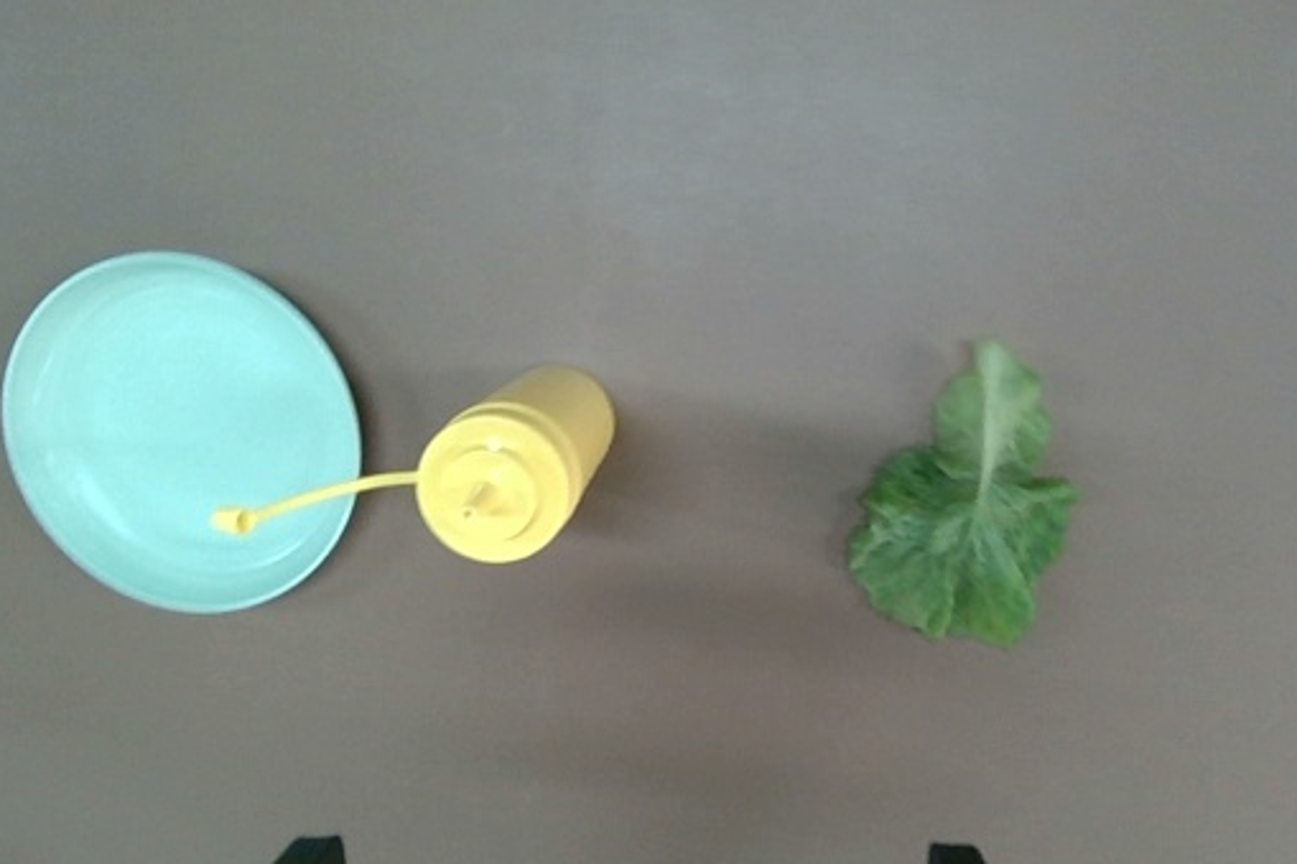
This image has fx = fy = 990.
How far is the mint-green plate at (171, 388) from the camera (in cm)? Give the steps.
Actual size ≈ 19.7 cm
Edge pixels: (3, 432), (358, 432)
Size in the image = 358 − 3 = 355 px
Depth = focal length × actual size / size in the image = 990 × 19.7 / 355 = 54.9 cm
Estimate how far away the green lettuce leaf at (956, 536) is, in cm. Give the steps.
Actual size ≈ 15.8 cm
Edge pixels: (920, 629), (1023, 366)
Size in the image = √((1023 − 920)² + (629 − 366)²) = 282 px
Depth = focal length × actual size / size in the image = 990 × 15.8 / 282 = 55.5 cm
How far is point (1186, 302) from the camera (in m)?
0.521
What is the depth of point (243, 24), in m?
0.506
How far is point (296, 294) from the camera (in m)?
0.540
